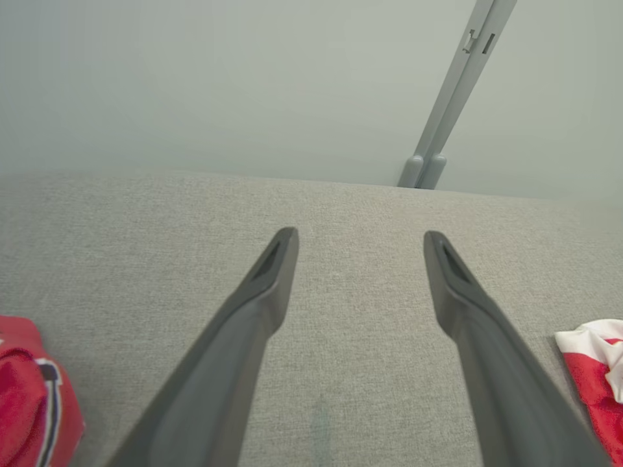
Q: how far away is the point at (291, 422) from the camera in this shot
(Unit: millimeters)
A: I'd say 177 mm.
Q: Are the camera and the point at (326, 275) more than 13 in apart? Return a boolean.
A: False
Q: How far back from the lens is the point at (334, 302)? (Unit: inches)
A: I'd estimate 8.9 in.
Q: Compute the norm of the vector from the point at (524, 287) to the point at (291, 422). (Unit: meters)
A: Around 0.232 m, point to point.
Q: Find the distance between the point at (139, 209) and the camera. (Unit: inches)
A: Around 11.4 in.
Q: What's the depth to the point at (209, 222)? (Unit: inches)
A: It's about 10.9 in away.
